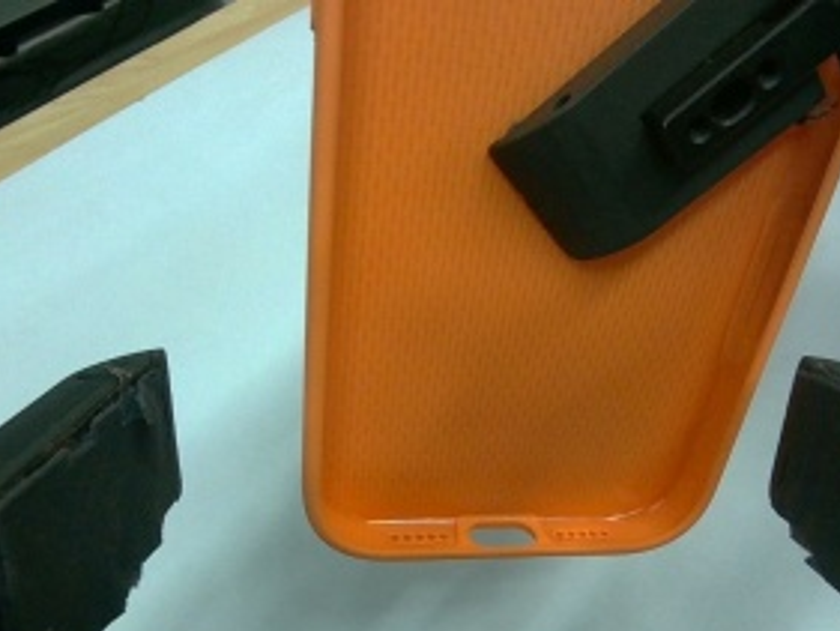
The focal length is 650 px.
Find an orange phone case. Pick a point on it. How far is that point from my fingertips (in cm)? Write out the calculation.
Where the fingertips would meet: pixel (470, 403), depth ≈ 11.4 cm
Orange phone case: pixel (533, 381), depth ≈ 11.5 cm
Ahead = object depth - fingertip depth = 11.5 - 11.4 = 0.1 cm
Right of the fingertips ≈ 1.1 cm
Down from the fingertips ≈ -0.4 cm
Distance = √(ahead² + right² + down²) = √(0.1² + 1.1² + (-0.4)²) = 1.2 cm
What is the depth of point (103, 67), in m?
1.717
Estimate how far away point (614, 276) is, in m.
0.108
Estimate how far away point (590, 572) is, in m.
0.181
